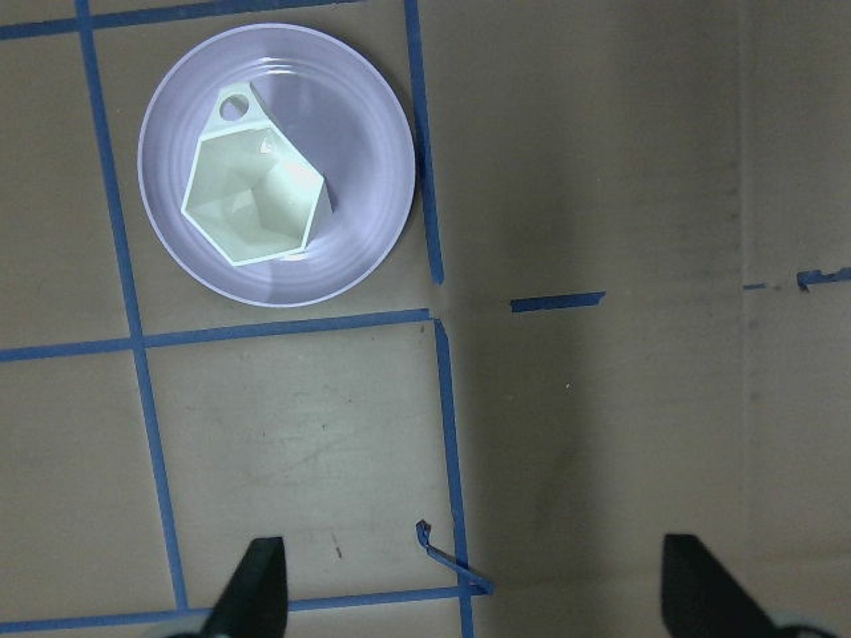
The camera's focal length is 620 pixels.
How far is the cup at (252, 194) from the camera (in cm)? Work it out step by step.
True span ≈ 10.6 cm
Edge pixels: (203, 131), (297, 252)
Span in pixels = sqrt((297 - 203)^2 + (252 - 131)^2) = 153 px
Depth = focal length * true span / span in pixels = 620 * 10.6 / 153 = 43.0 cm
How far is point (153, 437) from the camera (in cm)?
50.0
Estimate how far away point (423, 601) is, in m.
0.523
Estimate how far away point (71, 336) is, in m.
0.487
